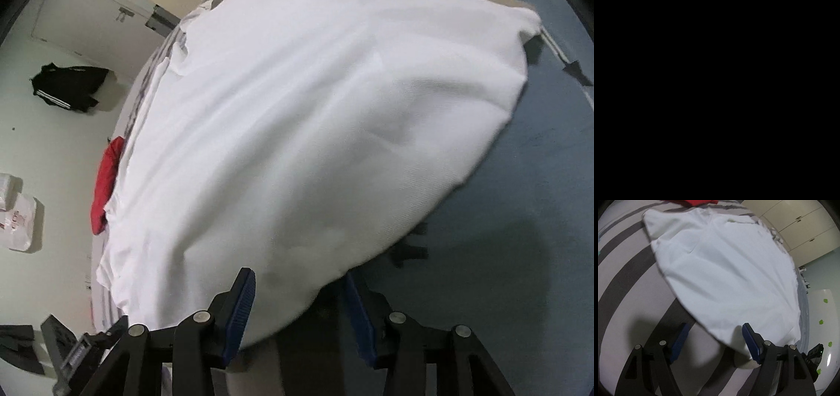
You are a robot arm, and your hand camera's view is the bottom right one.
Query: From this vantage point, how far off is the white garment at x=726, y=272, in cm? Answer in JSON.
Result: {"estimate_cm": 13.6}
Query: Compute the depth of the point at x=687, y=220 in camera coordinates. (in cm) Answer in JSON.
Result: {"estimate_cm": 11.8}
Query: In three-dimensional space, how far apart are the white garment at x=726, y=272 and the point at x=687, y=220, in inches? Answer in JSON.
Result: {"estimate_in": 4.7}
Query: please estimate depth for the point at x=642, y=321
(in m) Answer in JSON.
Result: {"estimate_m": 0.068}
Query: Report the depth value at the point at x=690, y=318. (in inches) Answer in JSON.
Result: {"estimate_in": 3.8}
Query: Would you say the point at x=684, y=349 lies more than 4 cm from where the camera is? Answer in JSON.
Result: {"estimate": true}
